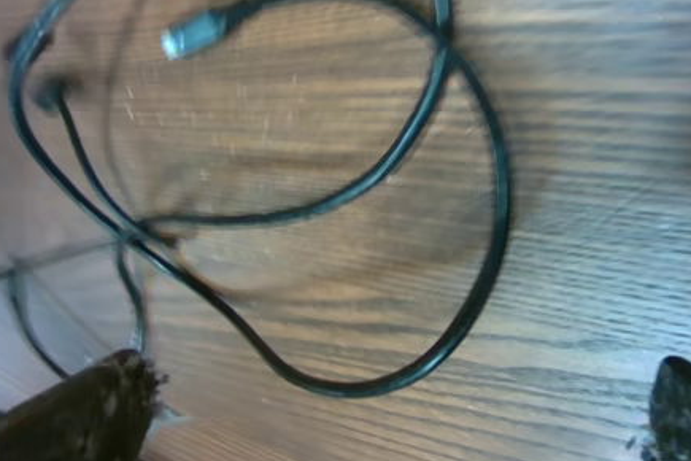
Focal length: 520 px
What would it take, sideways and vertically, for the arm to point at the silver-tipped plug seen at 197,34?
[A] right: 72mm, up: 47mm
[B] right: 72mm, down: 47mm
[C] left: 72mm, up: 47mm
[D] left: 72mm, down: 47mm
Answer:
[C]
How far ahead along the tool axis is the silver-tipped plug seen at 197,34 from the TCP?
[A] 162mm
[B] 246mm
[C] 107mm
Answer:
[C]
